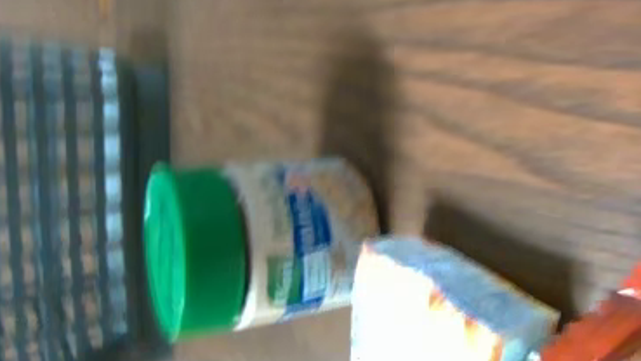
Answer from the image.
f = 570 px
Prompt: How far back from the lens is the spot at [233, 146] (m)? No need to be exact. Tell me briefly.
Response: The spot at [233, 146] is at a depth of 0.40 m.

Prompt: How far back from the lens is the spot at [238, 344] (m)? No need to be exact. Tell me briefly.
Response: The spot at [238, 344] is at a depth of 0.42 m.

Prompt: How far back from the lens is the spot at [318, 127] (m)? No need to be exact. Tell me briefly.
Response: The spot at [318, 127] is at a depth of 0.29 m.

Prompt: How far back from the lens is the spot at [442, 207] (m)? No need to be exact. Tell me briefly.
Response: The spot at [442, 207] is at a depth of 0.20 m.

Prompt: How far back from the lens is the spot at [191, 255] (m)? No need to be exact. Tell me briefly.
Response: The spot at [191, 255] is at a depth of 0.20 m.

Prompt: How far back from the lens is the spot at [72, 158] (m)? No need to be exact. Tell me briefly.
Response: The spot at [72, 158] is at a depth of 0.52 m.

